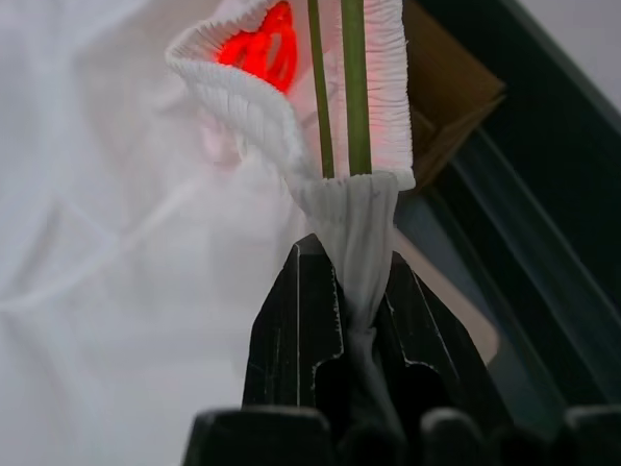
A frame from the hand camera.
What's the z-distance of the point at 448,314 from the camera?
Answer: ~2.6 inches
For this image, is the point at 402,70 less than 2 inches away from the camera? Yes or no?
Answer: No
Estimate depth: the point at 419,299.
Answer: ~2.7 inches
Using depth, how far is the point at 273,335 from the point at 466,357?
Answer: ~1.2 inches
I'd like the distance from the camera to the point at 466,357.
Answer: ~2.4 inches
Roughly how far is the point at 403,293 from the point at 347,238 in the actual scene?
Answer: ~0.5 inches
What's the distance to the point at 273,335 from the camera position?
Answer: ~2.5 inches
